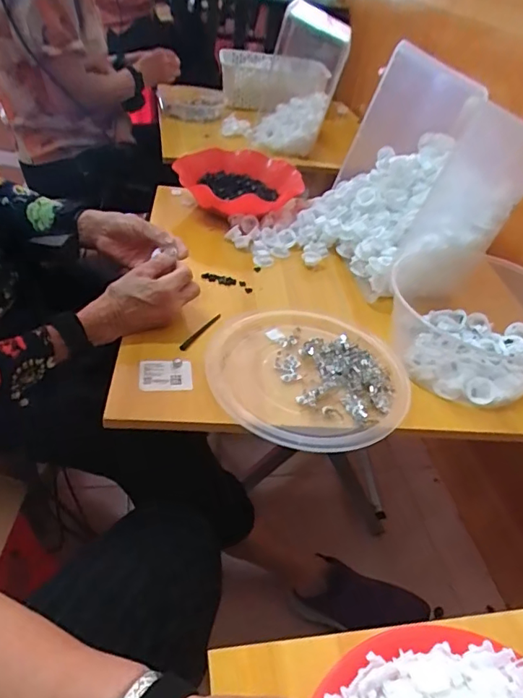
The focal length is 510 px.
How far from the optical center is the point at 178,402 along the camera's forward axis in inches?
21.67

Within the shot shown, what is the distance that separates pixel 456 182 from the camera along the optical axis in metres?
0.684

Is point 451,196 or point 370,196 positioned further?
point 370,196

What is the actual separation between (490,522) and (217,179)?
33.34 inches

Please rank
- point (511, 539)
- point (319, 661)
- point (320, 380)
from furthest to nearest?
point (511, 539) > point (320, 380) > point (319, 661)

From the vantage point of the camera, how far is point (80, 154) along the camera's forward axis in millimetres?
1142

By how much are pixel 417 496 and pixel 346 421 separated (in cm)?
70.9

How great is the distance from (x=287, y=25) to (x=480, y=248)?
0.905 meters

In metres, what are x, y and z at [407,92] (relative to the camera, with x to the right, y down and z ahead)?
(0.244, -0.428, 0.850)

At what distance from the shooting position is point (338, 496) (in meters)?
1.203

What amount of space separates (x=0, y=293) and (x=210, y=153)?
0.487m

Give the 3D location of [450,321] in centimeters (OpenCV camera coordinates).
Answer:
(26.2, -3.8, 70.5)

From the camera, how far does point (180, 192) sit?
3.188 feet

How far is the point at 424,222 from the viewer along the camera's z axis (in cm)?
71.3

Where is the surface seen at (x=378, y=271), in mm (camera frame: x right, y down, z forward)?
(172, -115, 750)

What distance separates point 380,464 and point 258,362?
67.8 centimetres

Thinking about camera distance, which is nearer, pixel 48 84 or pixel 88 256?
pixel 88 256

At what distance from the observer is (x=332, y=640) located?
0.386 metres

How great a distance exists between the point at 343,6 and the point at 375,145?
1.120m

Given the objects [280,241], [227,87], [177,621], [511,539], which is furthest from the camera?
[227,87]

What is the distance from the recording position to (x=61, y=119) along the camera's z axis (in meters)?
1.088

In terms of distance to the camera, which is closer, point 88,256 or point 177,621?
point 177,621

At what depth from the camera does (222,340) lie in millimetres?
633
